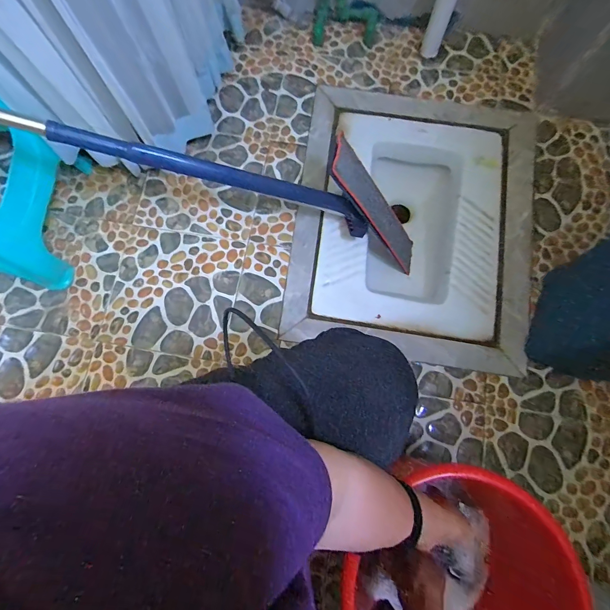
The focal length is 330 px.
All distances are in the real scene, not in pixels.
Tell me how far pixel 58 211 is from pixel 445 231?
1077 mm

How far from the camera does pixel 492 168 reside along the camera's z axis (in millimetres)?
950

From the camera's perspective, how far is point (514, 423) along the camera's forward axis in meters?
0.78

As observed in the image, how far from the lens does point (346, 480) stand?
34.5 cm

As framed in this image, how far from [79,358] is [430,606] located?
83.8cm

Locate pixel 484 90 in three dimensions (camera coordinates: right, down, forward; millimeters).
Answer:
(539, -644, 992)

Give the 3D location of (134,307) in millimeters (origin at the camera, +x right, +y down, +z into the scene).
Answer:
(-422, 6, 817)

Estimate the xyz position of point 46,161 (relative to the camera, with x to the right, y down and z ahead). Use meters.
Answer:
(-0.594, -0.331, 0.759)

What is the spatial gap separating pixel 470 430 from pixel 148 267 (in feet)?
2.87

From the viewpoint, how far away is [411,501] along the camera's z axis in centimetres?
34.9

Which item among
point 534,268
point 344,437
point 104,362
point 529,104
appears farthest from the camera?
point 529,104

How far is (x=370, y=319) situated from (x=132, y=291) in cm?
59.7

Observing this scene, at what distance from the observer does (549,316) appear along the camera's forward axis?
96.3 cm

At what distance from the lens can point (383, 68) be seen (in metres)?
1.00

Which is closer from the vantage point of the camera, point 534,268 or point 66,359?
point 66,359

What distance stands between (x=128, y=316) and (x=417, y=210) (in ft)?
3.09

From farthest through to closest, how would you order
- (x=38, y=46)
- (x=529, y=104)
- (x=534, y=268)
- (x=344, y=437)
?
(x=529, y=104), (x=534, y=268), (x=38, y=46), (x=344, y=437)

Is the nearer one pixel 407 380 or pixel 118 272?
pixel 407 380

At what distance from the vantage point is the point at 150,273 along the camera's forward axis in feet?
2.74

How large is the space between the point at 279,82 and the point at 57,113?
591 millimetres

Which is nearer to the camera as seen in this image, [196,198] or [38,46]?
[38,46]

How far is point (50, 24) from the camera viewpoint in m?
0.55

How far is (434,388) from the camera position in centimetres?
79.8
